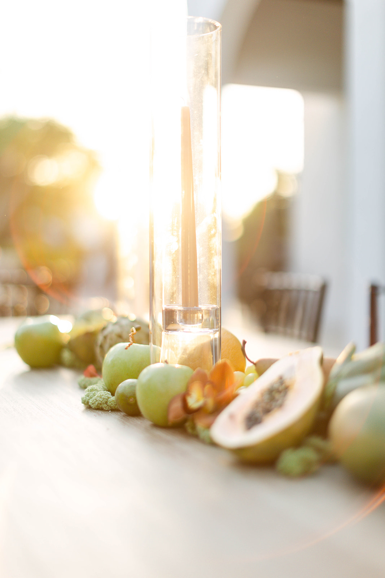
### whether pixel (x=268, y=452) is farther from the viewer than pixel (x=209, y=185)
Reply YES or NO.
NO

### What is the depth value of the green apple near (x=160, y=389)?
That's 78.7 cm.

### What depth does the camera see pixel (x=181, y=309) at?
85.6 cm or so.

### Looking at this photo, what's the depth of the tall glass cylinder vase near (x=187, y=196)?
86.1 cm.

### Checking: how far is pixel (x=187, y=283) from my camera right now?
It's about 85.5 cm away.

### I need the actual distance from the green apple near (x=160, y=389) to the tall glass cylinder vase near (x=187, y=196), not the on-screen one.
My estimate is 23.6 cm.

